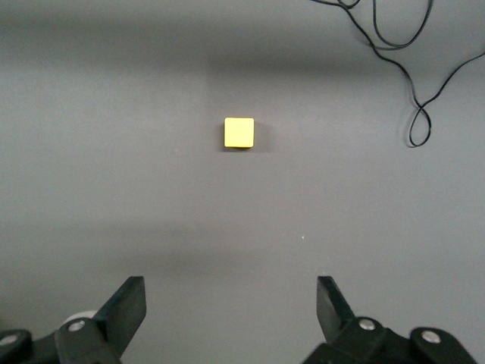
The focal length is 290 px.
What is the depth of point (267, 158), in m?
0.569
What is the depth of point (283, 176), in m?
0.572
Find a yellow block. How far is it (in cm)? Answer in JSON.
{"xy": [238, 128], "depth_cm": 51.8}
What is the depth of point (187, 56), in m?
0.548
